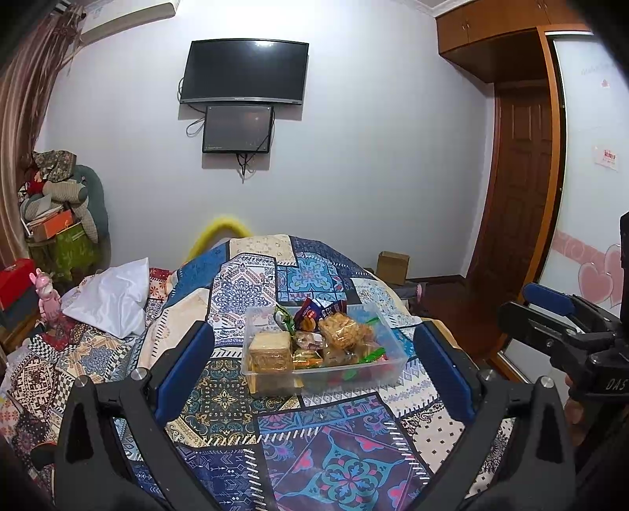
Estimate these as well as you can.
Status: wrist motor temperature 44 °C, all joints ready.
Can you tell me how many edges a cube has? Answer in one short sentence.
A cube has 12 edges.
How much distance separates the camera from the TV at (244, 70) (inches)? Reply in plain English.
The camera is separated from the TV at (244, 70) by 40.5 inches.
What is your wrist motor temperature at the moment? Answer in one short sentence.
My wrist motor temperature is 44 °C.
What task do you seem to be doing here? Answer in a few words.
Sorting or picking up packaged snacks
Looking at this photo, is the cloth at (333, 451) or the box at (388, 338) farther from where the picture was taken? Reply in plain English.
Looking at the cloth at (333, 451) and the box at (388, 338), the one further back is the box.
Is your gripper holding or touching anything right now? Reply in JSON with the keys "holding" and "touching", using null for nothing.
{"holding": null, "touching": null}
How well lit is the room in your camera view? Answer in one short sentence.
The room is evenly and fairly brightly lit.
